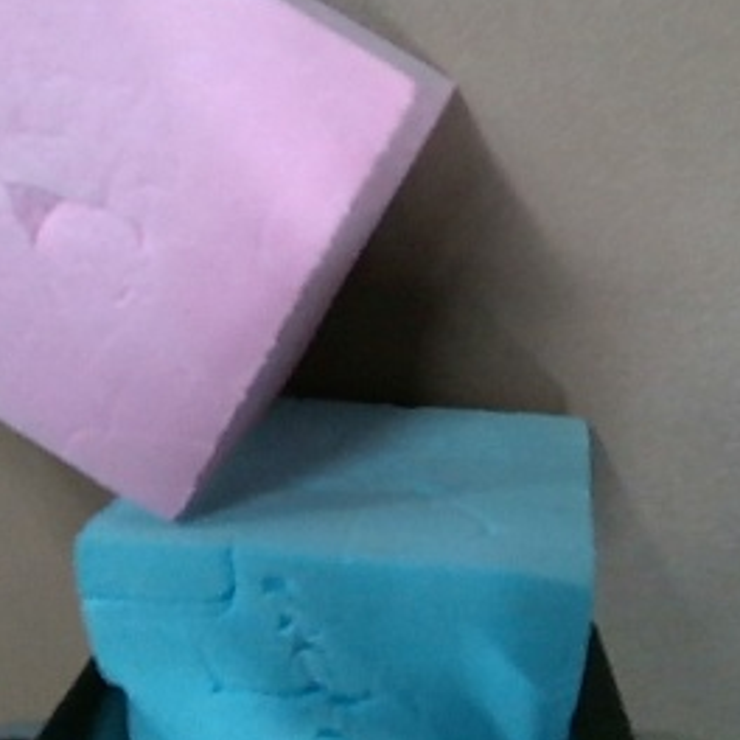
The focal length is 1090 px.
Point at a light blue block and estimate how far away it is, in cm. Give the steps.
Pixel: (343, 651)
Opposite edges: (110, 679), (578, 679)
Apparent size = 578 − 110 = 468 px
Real size ≈ 5.8 cm
Distance = focal length × real size / apparent size = 1090 × 5.8 / 468 = 13.5 cm
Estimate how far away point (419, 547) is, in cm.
12.6
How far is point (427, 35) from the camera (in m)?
0.17
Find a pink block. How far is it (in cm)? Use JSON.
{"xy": [93, 172], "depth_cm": 12.2}
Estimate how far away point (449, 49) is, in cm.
17.3
